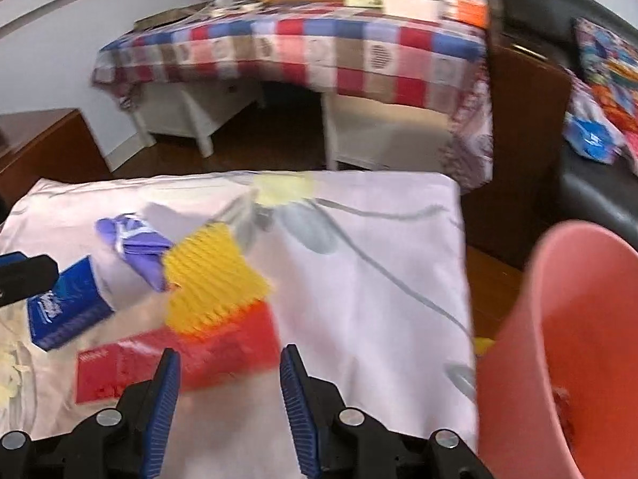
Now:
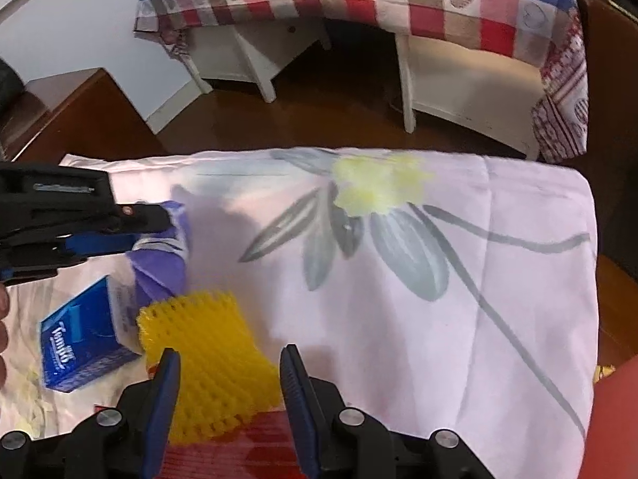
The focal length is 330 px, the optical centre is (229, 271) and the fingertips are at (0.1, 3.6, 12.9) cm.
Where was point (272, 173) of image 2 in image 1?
[211, 185]
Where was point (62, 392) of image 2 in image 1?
[43, 351]
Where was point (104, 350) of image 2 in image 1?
[87, 304]
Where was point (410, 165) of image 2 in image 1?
[307, 176]
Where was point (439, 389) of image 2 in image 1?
[334, 308]
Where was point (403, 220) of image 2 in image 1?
[300, 207]
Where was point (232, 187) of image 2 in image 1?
[183, 196]
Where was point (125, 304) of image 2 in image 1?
[102, 277]
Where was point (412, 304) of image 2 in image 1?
[309, 256]
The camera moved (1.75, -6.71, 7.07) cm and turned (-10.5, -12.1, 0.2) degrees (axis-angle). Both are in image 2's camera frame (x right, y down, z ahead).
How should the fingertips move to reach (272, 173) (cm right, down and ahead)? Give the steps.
Match in image 1: (211, 185)
Lens distortion: small
Without the rotation = (211, 185) rotated by (10.5, 12.1, -0.2) degrees = (282, 115)
Disparity in y = 115 − 173 = -58 px
Pixels from centre = 115 − 271 = -156 px
Depth = (focal length × move down − pixels from centre × move ahead) / disparity = (330 × (-6.71) − (-156) × 7.07) / (-58) = (-2214.3 − (-1102.92)) / (-58) = -1111.38 / (-58) = 19.2 cm
Right of the camera ≈ 2.6 cm
Down from the camera ≈ -5.9 cm
From the fingertips = (right, down, depth) − fingertips = (2.6, -5.9, 19.2) − (0.1, 3.6, 12.9) = (2.5, -9.5, 6.3) cm
Would the fingertips close on that exact spot? no
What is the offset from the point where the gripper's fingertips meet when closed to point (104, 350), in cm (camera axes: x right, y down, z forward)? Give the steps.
Match in image 1: (87, 304)
Lens distortion: small
Without the rotation = (87, 304) rotated by (10.5, 12.1, -0.2) degrees = (164, 243)
Disparity in y = 243 − 350 = -107 px
Pixels from centre = 243 − 271 = -28 px
Depth = (focal length × move down − pixels from centre × move ahead) / disparity = (330 × (-6.71) − (-28) × 7.07) / (-107) = (-2214.3 − (-197.96)) / (-107) = -2016.34 / (-107) = 18.8 cm
Right of the camera ≈ -7.6 cm
Down from the camera ≈ 4.9 cm
From the fingertips = (right, down, depth) − fingertips = (-7.6, 4.9, 18.8) − (0.1, 3.6, 12.9) = (-7.7, 1.3, 5.9) cm
Would the fingertips close on that exact spot? no
